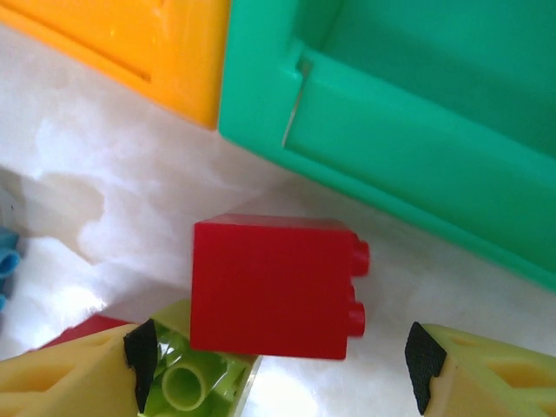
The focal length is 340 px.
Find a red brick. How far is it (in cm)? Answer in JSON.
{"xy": [270, 287], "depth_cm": 8.3}
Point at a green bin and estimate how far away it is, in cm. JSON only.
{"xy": [391, 114], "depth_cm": 6.2}
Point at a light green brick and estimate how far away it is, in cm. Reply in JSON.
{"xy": [186, 381], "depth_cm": 9.9}
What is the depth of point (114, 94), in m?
0.113
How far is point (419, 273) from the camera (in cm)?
11.1
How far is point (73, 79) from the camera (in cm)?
11.4
